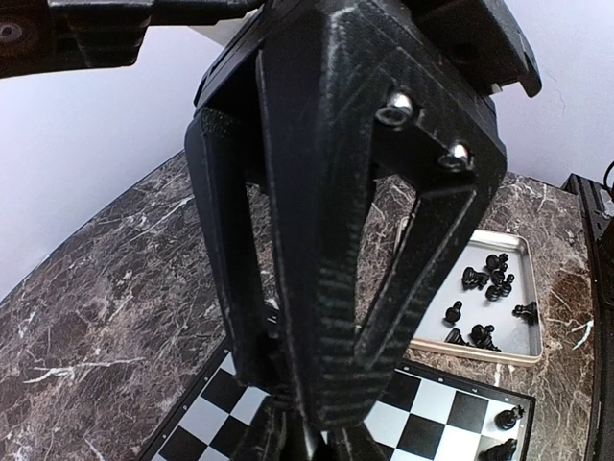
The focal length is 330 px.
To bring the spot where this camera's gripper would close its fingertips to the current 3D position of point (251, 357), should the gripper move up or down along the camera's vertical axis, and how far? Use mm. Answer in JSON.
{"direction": "up", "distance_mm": 21}

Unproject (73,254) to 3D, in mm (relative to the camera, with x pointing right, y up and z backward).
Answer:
(-335, -35, -410)

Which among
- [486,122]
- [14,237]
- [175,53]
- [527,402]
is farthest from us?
[175,53]

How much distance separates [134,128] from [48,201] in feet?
0.665

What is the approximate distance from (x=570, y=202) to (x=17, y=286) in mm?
878

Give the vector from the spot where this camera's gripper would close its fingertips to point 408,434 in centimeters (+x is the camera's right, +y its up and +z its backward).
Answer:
(8.0, -10.0, -11.6)

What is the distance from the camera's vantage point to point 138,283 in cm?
36.3

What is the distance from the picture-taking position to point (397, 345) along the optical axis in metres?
0.068

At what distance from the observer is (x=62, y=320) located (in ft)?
1.061

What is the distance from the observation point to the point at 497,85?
72 millimetres

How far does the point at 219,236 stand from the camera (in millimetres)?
82

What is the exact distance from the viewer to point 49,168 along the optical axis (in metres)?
0.404

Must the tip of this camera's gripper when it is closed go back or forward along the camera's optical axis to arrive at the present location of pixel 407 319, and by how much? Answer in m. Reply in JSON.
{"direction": "back", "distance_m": 0.024}

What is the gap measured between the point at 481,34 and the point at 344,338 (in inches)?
2.91

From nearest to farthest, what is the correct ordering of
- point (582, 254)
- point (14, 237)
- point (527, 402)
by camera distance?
point (527, 402)
point (582, 254)
point (14, 237)

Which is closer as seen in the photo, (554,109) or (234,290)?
(234,290)

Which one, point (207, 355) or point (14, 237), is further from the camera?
point (14, 237)

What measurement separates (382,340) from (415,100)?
1.91 inches

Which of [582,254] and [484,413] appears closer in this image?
[484,413]

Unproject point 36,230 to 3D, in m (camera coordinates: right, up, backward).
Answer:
(-0.417, 0.001, -0.408)

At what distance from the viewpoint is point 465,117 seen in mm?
62

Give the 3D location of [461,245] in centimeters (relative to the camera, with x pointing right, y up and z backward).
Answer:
(3.9, -0.3, -7.3)

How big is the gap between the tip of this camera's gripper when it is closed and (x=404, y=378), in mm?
186

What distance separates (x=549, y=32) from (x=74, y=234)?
83.5 centimetres

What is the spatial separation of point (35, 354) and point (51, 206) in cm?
24.5

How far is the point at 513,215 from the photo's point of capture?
1.303 feet

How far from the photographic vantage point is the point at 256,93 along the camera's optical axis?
0.081 metres
